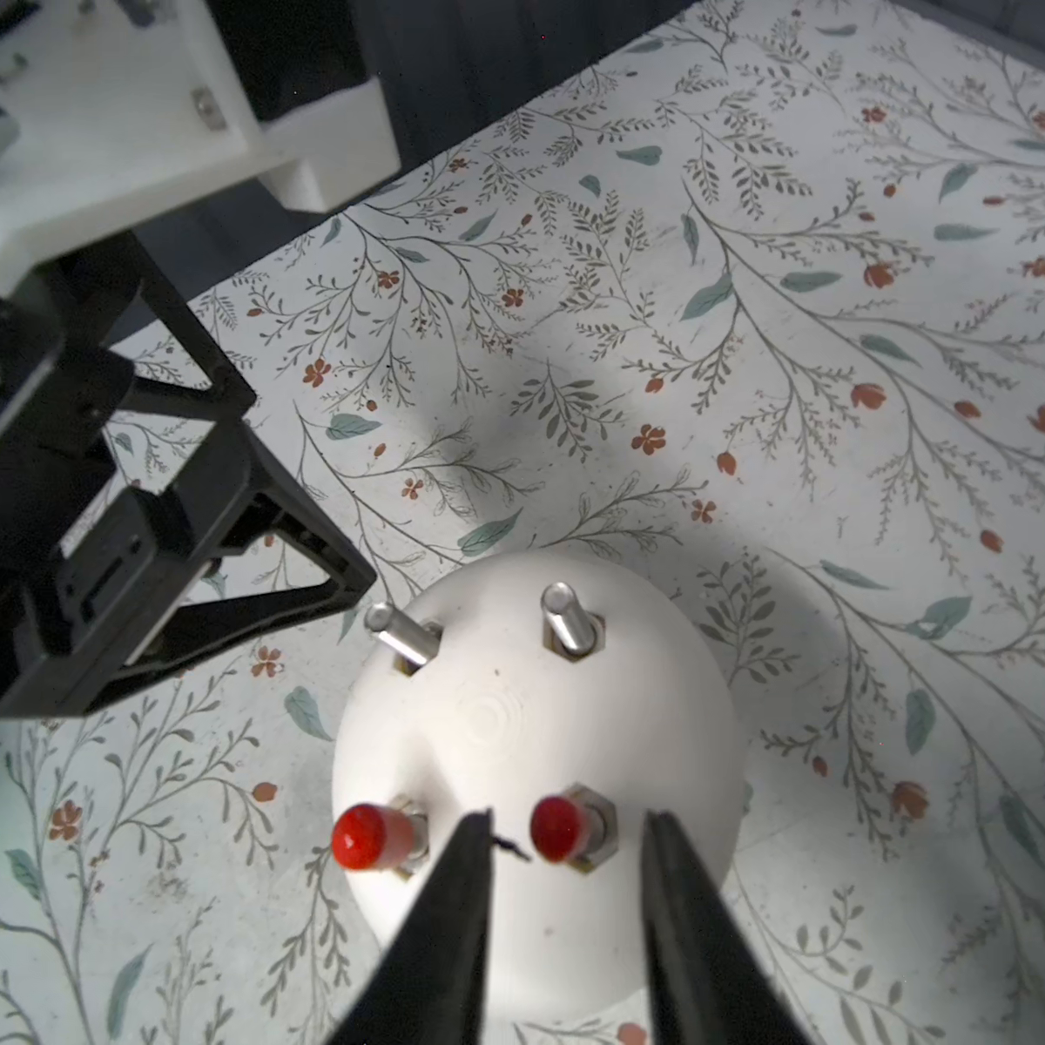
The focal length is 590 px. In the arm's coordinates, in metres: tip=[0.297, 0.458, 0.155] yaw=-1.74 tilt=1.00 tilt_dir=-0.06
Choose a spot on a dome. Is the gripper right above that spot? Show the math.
Dome: at (540, 723)
Where the gripper would land: (636, 865)
Offset right in the image ≈ -0.013 m
Offset up in the image ≈ 0.023 m
Image right, in the arm's axes = (cos(yaw), sin(yaw)) = (cos(-1.74), sin(-1.74)) = (-0.168, -0.986)
Image up, in the arm's axes = (-sin(yaw), cos(yaw)) = (0.986, -0.168)
Move = offset right * image right + offset up * image up = -0.013 * (-0.168, -0.986) + 0.023 * (0.986, -0.168) = (0.025, 0.009) m
New position = tip + move = (0.297, 0.458) + (0.025, 0.009) = (0.322, 0.467) m
Length of the move = sqrt(0.025^2 + 0.009^2) = 0.027 m
Lined up (within 0.02 m)? 0.027 >= 0.02, so no
